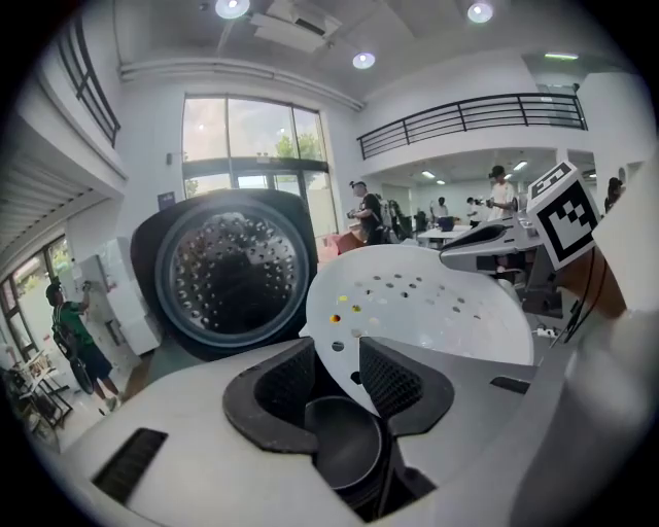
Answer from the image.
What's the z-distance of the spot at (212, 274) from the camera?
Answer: 18 centimeters
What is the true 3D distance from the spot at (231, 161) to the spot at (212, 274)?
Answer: 355 centimeters
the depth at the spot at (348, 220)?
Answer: 451 centimeters
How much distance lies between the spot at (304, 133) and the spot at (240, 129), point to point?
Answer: 174 centimeters
